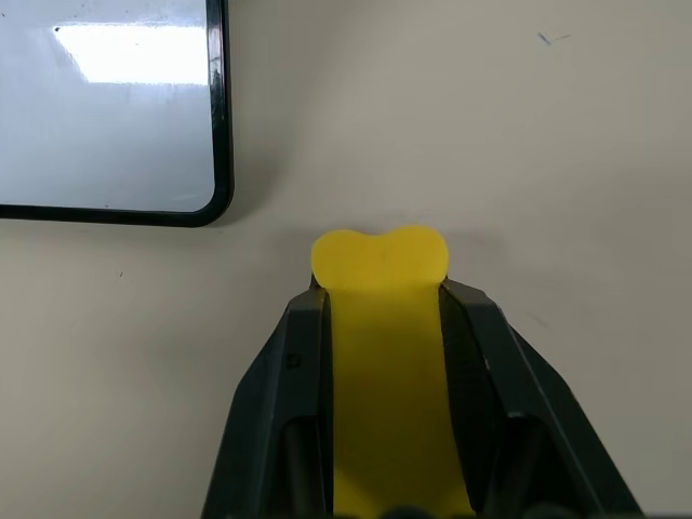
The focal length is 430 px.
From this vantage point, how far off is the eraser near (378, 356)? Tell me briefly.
Approximately 3.5 inches.
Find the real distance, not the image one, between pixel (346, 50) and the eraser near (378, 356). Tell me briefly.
Best guess: 3.0 inches.
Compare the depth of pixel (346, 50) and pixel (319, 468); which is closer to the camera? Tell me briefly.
That would be pixel (319, 468).
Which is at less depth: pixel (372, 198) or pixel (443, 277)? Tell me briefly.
The closer one is pixel (443, 277).
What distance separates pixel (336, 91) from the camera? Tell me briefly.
The depth is 4.4 inches.
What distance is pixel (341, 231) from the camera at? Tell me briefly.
Pixel (341, 231) sits about 3.9 inches away.
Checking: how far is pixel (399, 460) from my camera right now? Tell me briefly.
3.3 inches, roughly.
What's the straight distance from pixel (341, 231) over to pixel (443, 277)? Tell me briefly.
Somewhere around 1.0 inches.
